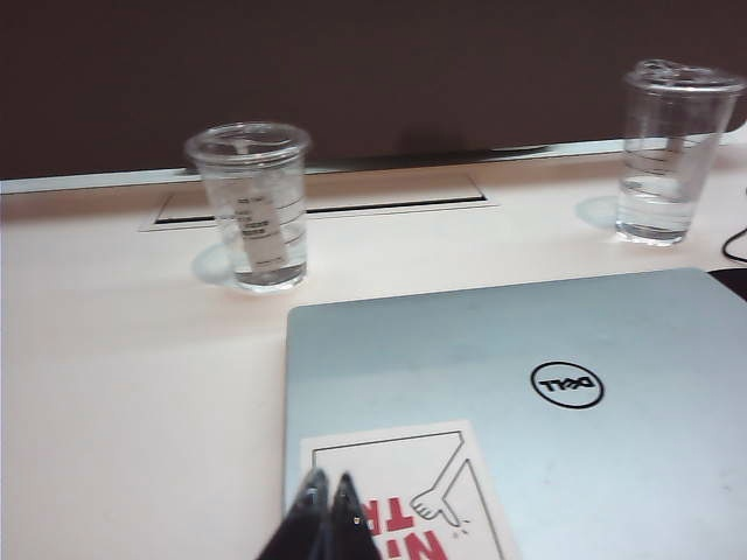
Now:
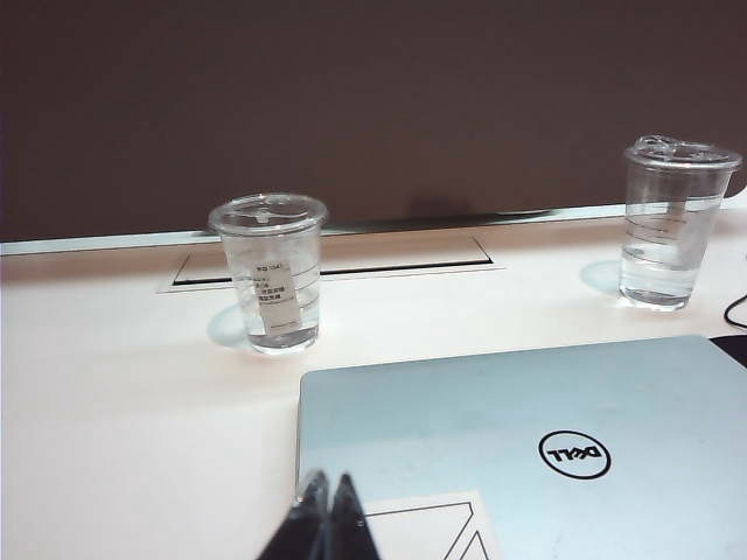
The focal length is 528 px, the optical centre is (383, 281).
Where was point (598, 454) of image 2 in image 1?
[591, 384]
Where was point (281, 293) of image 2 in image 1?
[265, 227]
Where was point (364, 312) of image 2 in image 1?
[354, 249]
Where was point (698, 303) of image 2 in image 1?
[696, 238]
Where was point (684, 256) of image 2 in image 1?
[683, 188]
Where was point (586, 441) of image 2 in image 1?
[579, 372]
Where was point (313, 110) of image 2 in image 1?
[297, 35]
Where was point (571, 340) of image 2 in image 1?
[565, 274]
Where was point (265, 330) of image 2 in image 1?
[251, 267]
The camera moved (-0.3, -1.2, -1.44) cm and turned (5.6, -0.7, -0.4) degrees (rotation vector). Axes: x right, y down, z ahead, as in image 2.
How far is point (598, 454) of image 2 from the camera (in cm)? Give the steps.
In image 1: (591, 384)
Lens distortion: small
Without the rotation = (591, 384) rotated by (-5.6, 0.7, 0.4) degrees = (603, 441)
Disparity in y = 441 - 454 = -13 px
Pixels from centre = 441 - 281 = 160 px
Depth = (focal length * move down - pixels from centre * move ahead) / disparity = (528 * (-1.2) - 160 * (-1.44)) / (-13) = (-633.6 - (-230.4)) / (-13) = -403.2 / (-13) = 31.0 cm
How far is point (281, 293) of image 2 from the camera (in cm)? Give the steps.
In image 1: (265, 227)
Lens distortion: small
Without the rotation = (265, 227) rotated by (-5.6, 0.7, 0.4) degrees = (273, 278)
Disparity in y = 278 - 293 = -15 px
Pixels from centre = 278 - 281 = -3 px
Depth = (focal length * move down - pixels from centre * move ahead) / disparity = (528 * (-1.2) - (-3) * (-1.44)) / (-15) = (-633.6 - 4.32) / (-15) = -637.92 / (-15) = 42.5 cm
